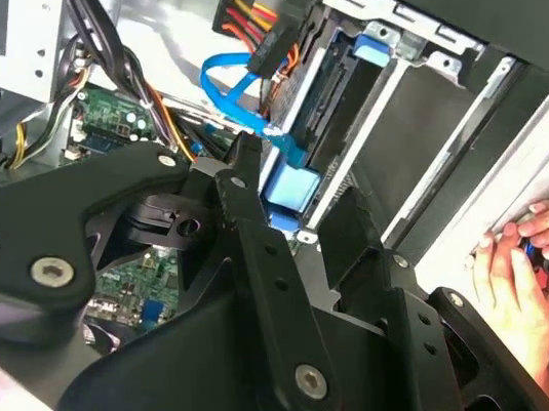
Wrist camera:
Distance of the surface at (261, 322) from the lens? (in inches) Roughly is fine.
3 in.
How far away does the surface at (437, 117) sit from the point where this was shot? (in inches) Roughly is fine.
10 in.
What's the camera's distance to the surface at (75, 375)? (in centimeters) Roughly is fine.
6 cm.
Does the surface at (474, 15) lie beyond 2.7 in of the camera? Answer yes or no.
Yes.
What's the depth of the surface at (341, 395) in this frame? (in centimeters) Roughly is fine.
7 cm.
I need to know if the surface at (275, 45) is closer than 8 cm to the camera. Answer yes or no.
No.
